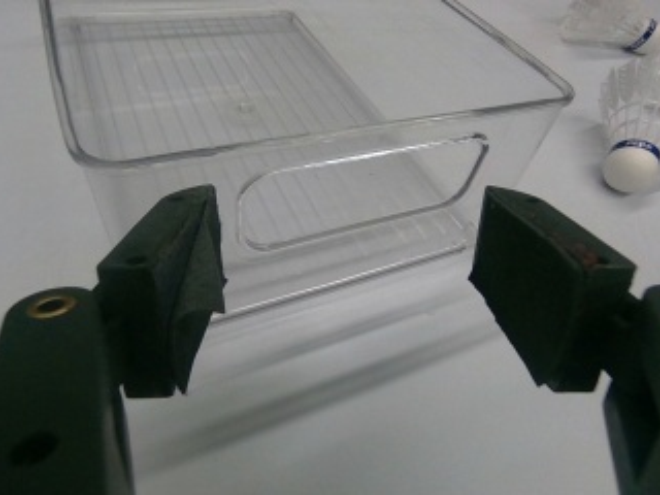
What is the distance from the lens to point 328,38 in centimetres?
33.2

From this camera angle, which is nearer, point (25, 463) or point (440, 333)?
point (25, 463)

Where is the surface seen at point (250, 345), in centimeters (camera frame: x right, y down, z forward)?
(-2.9, 3.6, 16.4)

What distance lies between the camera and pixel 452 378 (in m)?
0.167

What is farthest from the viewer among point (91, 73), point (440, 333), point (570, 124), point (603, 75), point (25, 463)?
point (603, 75)

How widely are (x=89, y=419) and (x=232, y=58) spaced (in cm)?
27.9

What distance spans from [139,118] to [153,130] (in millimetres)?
13

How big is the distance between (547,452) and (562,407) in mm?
20

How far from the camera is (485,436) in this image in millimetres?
155

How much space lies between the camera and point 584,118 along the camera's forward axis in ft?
1.009

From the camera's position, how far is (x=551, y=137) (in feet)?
0.936

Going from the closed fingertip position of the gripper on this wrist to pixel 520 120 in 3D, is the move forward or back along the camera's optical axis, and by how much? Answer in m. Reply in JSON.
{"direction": "forward", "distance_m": 0.041}

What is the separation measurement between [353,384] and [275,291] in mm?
47

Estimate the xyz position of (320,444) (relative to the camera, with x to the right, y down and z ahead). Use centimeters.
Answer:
(-0.3, 6.4, 14.5)

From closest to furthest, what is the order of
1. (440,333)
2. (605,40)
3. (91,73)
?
(440,333) < (91,73) < (605,40)

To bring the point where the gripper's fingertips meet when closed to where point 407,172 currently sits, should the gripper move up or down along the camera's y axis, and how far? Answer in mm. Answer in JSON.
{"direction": "up", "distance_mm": 35}

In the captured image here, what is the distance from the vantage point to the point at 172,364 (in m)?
0.079

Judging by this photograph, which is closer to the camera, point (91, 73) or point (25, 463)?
point (25, 463)

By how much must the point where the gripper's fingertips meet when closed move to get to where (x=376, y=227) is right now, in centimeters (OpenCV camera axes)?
(1.3, -0.3, 6.4)

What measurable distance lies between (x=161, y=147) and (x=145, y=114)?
3.0cm

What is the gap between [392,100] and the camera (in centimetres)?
28.7

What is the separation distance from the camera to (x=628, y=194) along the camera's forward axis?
0.841 ft

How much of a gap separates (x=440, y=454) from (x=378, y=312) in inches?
2.22

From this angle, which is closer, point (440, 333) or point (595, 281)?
point (595, 281)

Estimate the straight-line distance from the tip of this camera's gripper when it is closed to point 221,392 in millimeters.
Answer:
81

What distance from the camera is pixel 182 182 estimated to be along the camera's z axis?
10.2 centimetres

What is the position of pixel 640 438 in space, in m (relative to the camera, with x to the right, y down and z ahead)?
(0.046, 0.029, 0.066)
